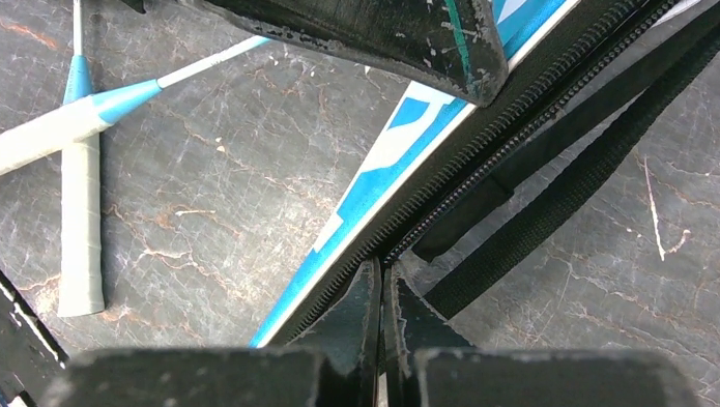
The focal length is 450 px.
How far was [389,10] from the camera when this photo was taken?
0.108 m

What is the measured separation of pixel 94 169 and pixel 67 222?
45mm

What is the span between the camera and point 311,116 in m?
0.341

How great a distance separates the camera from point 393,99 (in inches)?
12.88

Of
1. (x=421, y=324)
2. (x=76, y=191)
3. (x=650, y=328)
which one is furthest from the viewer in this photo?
(x=76, y=191)

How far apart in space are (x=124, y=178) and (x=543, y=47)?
0.350 m

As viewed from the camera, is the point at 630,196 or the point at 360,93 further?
the point at 360,93

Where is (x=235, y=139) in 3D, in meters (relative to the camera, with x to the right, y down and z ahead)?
(-0.095, -0.049, 0.354)

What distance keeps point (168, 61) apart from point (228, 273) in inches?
7.08

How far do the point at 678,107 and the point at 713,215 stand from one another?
0.243ft

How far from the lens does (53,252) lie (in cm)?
38.4

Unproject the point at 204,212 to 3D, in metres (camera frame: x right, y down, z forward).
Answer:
(-0.120, 0.008, 0.354)

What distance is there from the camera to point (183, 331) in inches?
13.72

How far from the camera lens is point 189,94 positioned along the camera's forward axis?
36.8 centimetres

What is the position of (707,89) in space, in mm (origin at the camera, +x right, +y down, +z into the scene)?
(227, -75, 279)

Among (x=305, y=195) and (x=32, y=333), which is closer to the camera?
(x=305, y=195)

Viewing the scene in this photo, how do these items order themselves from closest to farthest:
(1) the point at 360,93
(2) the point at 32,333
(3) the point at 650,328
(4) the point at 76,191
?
(3) the point at 650,328 → (1) the point at 360,93 → (4) the point at 76,191 → (2) the point at 32,333

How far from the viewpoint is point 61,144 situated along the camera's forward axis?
0.348 meters

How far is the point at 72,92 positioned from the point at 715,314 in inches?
19.17

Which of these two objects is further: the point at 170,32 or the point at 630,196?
the point at 170,32

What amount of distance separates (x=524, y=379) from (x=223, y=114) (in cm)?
35.7

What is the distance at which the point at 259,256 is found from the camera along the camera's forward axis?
34.0cm

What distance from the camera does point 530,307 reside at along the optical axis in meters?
0.291
